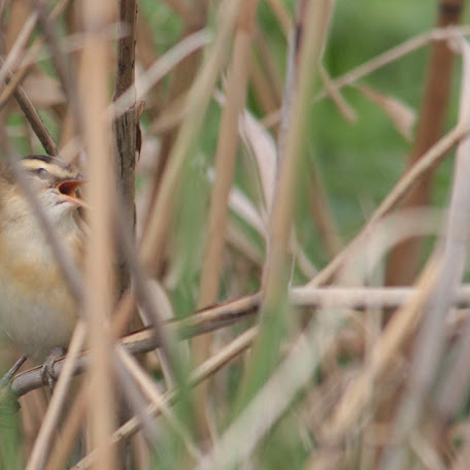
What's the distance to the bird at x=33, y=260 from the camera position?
599mm
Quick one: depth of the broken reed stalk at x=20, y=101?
487mm
